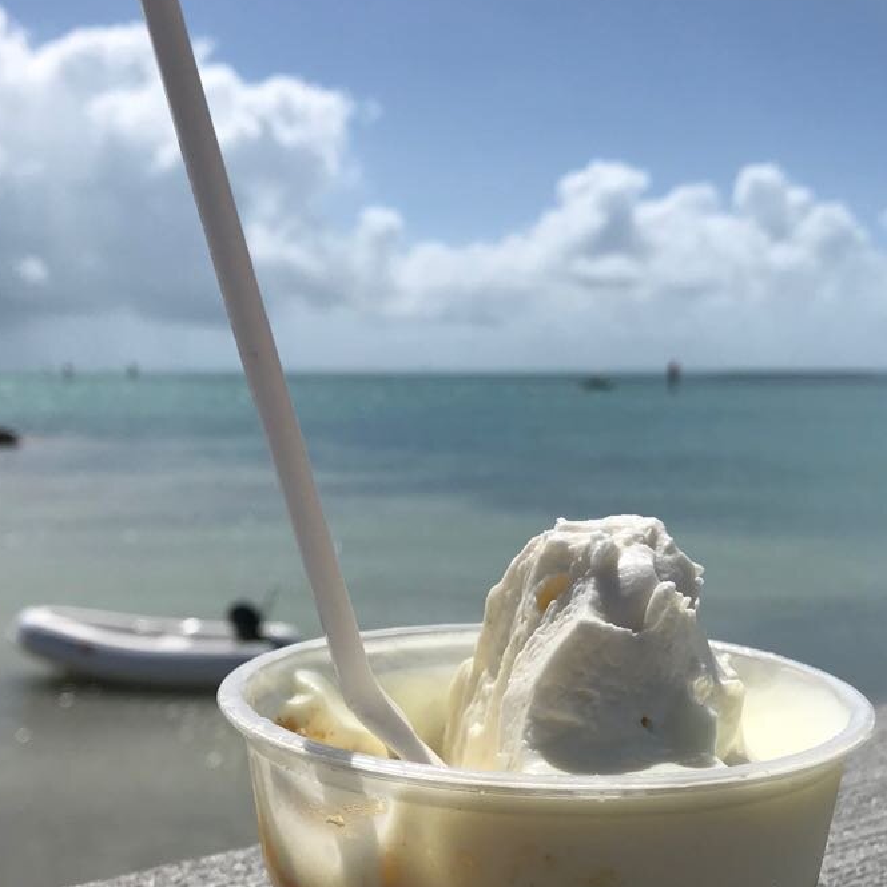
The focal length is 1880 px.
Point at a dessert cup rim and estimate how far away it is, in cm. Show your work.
Pixel: (532, 783)
Opposite edges: (225, 716), (850, 752)
Size in the image = √((850 - 225)² + (752 - 716)²) = 626 px
Physical size ≈ 9.2 cm
Distance from the camera = focal length · physical size / size in the image = 1880 · 9.2 / 626 = 27.6 cm
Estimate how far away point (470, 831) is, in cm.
27.4
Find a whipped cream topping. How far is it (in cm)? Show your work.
Pixel: (593, 660)
Opposite edges: (446, 715), (699, 623)
Size in the image = √((699 - 446)² + (715 - 623)²) = 269 px
Physical size ≈ 4.4 cm
Distance from the camera = focal length · physical size / size in the image = 1880 · 4.4 / 269 = 30.8 cm
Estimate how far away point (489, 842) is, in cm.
27.4
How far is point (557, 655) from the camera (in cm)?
29.9
